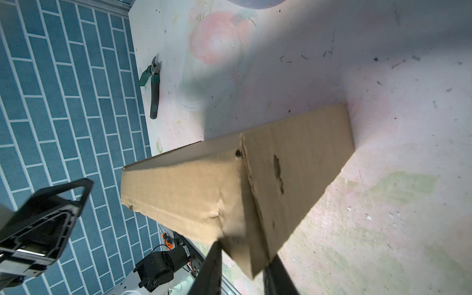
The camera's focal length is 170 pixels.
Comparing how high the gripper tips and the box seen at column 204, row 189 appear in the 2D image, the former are lower.
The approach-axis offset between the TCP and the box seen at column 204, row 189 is 1.0 centimetres.
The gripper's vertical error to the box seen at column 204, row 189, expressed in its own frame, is 3.1 centimetres up.
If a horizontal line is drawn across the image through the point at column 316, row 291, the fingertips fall above it.
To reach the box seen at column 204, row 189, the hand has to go left.
